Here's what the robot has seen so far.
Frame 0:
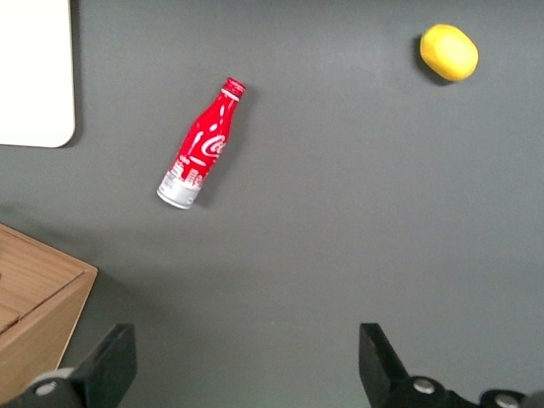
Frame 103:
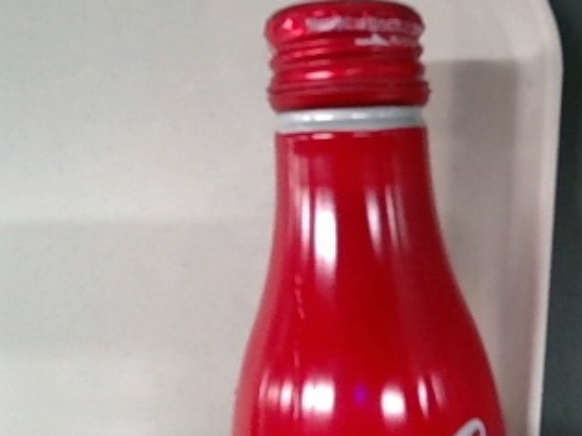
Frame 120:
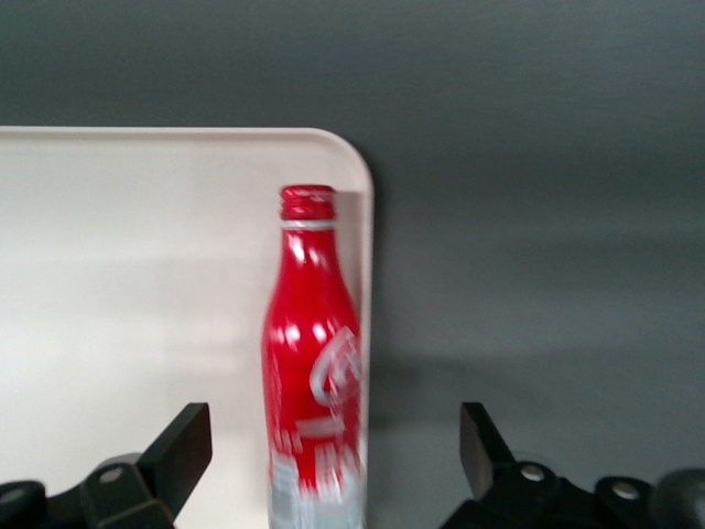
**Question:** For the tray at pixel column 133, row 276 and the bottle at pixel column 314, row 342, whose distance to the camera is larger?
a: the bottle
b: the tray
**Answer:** b

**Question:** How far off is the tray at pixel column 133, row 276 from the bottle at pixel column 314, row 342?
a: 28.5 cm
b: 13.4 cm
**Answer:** b

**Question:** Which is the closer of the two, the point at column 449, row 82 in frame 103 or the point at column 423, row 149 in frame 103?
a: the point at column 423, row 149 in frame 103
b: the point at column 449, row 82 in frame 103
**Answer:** a

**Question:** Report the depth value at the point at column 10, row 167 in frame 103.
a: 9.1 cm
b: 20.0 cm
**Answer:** b

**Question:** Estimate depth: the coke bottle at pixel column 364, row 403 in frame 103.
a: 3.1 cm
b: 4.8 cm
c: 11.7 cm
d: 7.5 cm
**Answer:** c

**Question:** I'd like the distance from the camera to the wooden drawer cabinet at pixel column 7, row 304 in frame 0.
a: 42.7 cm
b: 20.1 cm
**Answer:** a

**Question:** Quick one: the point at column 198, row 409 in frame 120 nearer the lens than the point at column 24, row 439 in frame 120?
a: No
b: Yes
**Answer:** b

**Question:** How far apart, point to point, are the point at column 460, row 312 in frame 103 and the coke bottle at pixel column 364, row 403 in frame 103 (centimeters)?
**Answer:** 2.4 cm.

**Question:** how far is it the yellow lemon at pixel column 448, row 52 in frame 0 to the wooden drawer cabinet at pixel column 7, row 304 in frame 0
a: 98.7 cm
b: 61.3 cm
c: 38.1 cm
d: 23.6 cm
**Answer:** b

